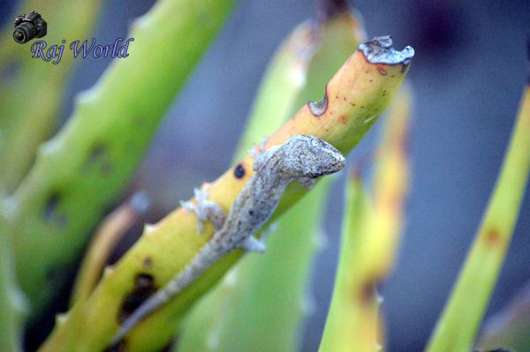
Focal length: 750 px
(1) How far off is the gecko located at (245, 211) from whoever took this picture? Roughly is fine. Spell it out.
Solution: Nineteen centimetres.
